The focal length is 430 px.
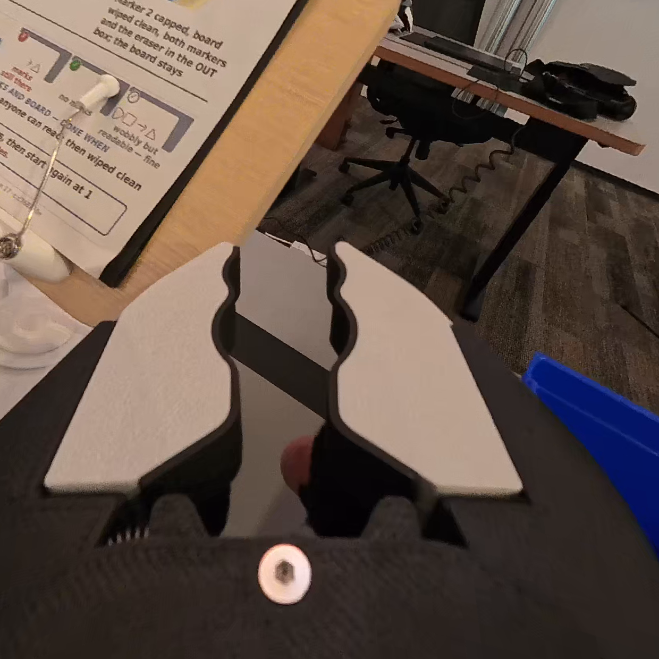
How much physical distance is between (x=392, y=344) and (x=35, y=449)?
0.066 metres

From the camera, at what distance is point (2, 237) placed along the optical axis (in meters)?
0.164

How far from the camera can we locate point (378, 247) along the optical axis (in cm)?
198.8

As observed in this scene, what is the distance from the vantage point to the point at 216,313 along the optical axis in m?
0.095

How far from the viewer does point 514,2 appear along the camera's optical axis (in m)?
3.212

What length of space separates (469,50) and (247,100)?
1.771 metres

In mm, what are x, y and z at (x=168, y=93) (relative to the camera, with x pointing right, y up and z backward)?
(-77, 112, -183)

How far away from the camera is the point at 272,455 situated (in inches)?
13.35

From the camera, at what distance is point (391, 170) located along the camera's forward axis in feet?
7.336

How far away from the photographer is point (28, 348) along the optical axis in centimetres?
31.6

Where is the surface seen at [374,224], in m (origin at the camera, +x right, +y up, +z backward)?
(0.220, 0.552, -2.180)

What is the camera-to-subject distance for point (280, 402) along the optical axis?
14.66 inches

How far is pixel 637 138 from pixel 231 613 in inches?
62.98

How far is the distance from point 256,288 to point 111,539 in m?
0.408

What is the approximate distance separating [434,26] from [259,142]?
7.656 ft

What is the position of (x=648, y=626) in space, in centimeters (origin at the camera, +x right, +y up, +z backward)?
(3.6, -3.3, -5.9)

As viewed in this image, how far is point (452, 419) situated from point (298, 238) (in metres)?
1.858

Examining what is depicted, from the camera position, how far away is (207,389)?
78mm
